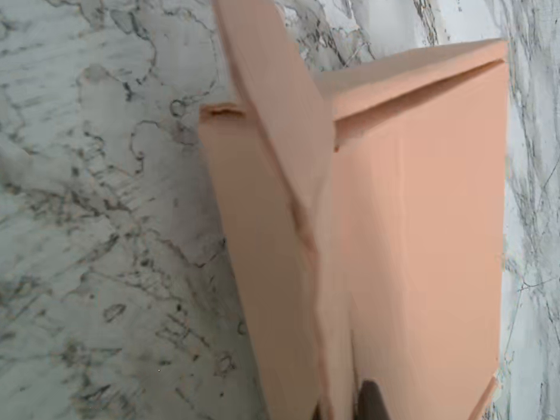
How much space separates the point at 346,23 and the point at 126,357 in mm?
150

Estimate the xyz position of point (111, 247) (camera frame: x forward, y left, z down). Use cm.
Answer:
(12.2, 4.4, 0.9)

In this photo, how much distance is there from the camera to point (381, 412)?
0.08 meters

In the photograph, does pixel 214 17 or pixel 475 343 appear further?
pixel 475 343

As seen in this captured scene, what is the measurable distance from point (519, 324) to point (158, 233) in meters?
0.32

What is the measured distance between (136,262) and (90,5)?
0.07 m

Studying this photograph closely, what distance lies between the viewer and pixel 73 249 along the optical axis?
0.12 m

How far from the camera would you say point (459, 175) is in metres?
0.13

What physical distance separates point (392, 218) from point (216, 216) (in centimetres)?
6.3

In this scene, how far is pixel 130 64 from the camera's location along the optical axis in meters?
0.12

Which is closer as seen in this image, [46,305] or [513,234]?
[46,305]

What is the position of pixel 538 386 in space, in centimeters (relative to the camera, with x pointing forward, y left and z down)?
(35.9, -25.0, 16.0)

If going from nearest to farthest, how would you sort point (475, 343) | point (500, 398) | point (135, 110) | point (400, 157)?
point (400, 157)
point (135, 110)
point (475, 343)
point (500, 398)

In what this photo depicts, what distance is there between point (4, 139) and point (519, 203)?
1.110 feet

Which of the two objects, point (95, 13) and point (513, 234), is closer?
point (95, 13)

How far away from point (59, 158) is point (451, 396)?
0.493ft

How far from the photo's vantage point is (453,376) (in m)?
0.15

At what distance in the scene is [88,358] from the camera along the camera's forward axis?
12.0 centimetres

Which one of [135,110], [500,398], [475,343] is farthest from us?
[500,398]

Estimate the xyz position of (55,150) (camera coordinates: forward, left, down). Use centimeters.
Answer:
(11.3, 5.5, -1.5)

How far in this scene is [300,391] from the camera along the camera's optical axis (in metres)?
0.12

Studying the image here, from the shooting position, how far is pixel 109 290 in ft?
0.40

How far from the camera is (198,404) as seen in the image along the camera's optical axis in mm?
141
